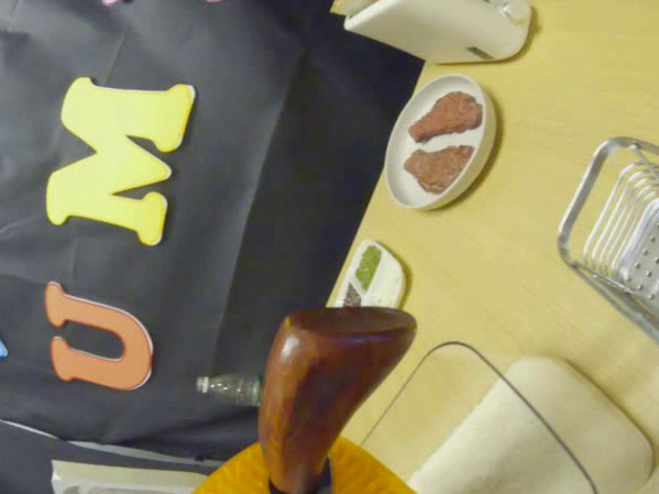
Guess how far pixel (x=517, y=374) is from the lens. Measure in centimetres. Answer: Its depth is about 23.4 centimetres.
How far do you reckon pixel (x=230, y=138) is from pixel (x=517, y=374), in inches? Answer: Straight line: 23.8 inches.
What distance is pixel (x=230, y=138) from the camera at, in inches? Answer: It's about 23.9 inches away.
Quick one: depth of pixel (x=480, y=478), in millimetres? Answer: Estimated at 208 millimetres.
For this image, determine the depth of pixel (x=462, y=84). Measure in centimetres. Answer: 39.4 centimetres.
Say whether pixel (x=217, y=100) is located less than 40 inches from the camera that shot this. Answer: Yep
